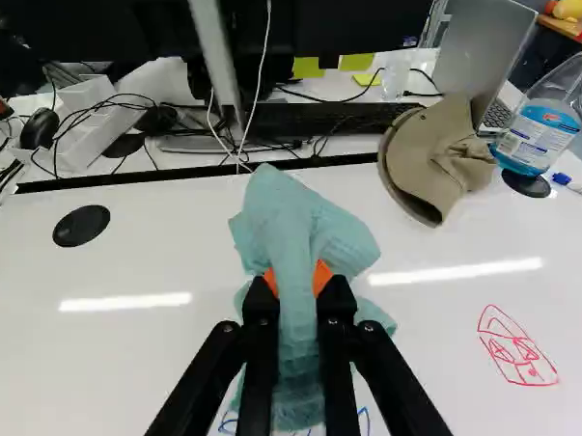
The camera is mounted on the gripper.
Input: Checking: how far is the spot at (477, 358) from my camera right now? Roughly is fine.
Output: 10 in
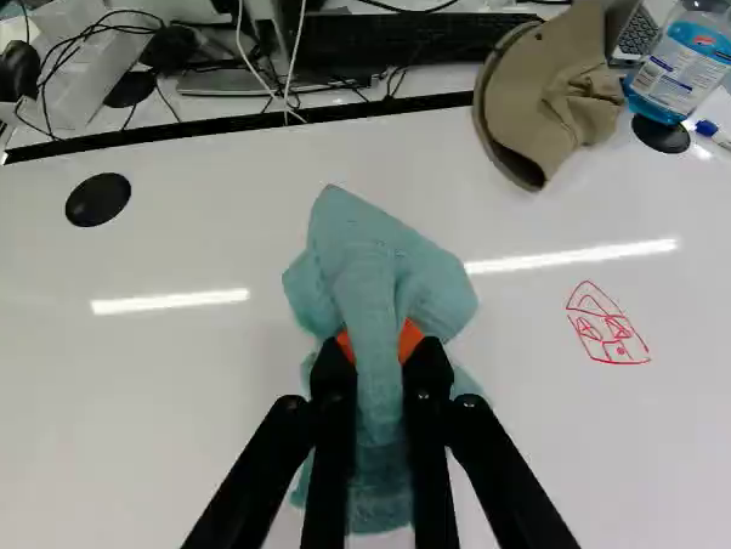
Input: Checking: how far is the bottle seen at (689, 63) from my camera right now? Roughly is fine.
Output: 14 in
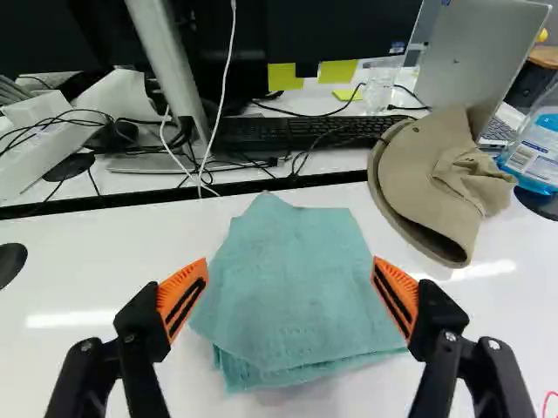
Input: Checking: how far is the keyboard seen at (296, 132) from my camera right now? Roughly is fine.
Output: 16 in
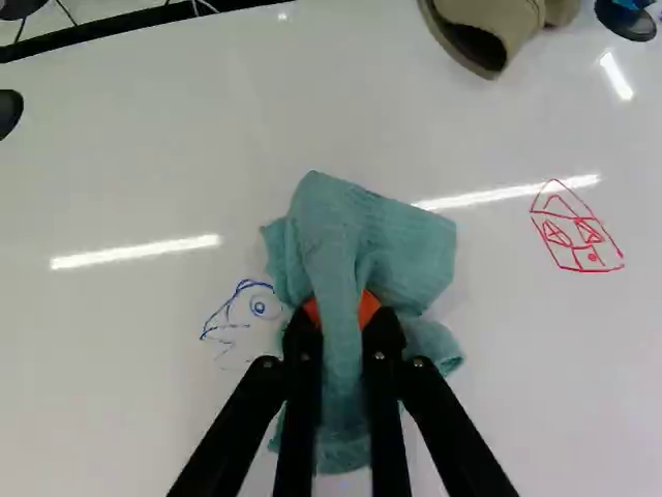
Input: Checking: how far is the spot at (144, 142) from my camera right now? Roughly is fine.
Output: 10 in
